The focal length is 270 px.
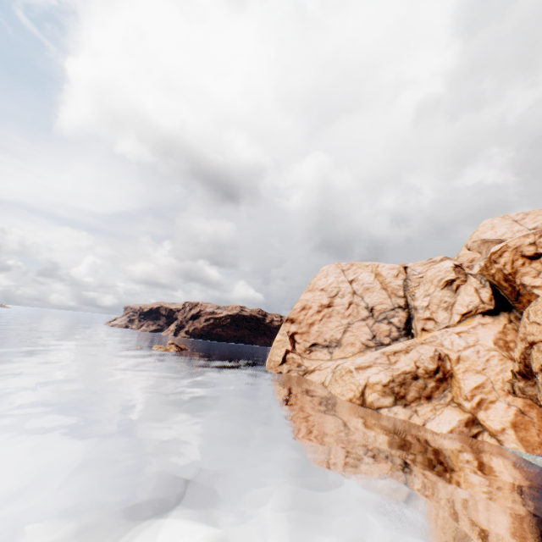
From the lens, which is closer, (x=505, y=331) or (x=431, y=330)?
(x=505, y=331)

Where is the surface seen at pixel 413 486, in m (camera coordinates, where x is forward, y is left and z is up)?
(16.62, -8.75, -13.22)

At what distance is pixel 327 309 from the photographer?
6569cm

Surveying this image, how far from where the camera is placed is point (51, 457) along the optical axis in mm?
15625

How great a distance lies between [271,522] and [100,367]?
126ft

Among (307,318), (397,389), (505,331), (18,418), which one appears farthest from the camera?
(307,318)

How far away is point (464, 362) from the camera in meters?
32.6

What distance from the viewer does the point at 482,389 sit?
29.3 metres

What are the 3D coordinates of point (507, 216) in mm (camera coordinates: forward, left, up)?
(63125, -55136, 12724)

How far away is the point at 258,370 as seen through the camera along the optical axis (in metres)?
52.3

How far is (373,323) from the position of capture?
194ft

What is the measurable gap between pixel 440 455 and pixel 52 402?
3335 centimetres

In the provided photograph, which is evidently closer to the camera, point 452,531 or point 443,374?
point 452,531

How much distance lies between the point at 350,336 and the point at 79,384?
47.9 metres

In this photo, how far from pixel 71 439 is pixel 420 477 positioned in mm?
23175

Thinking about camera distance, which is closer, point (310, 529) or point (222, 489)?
point (310, 529)

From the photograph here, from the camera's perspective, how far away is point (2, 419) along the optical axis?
19781mm

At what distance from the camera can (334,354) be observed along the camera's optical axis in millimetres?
58281

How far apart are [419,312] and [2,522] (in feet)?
167

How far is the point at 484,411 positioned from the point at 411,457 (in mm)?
13315

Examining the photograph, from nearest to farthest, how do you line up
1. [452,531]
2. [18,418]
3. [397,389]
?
[452,531], [18,418], [397,389]

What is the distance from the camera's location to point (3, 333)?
66875 millimetres

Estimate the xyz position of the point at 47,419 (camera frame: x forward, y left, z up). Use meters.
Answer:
(20.56, 16.93, -11.28)
